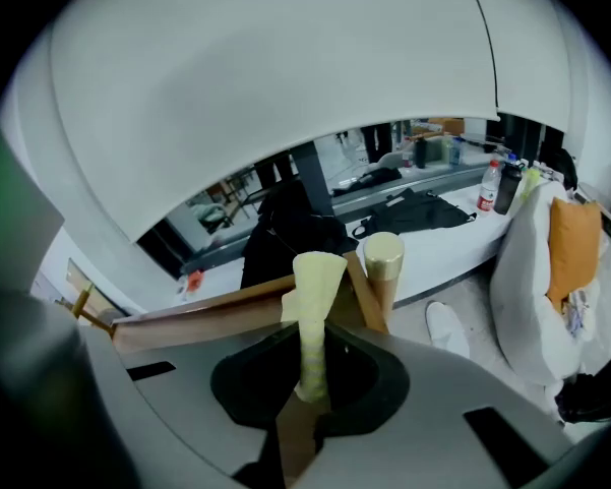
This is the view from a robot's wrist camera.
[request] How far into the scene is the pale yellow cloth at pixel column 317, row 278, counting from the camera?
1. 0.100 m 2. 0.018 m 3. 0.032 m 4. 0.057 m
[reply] 1
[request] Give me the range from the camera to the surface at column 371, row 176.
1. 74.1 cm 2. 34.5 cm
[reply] 1
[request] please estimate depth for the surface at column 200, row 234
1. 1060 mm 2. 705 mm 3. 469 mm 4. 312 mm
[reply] 1
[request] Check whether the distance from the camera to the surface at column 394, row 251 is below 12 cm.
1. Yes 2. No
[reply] 1
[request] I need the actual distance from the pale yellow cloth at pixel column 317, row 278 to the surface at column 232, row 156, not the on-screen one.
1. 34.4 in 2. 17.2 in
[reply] 2
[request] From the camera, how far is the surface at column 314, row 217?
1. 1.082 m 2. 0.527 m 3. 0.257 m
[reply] 2
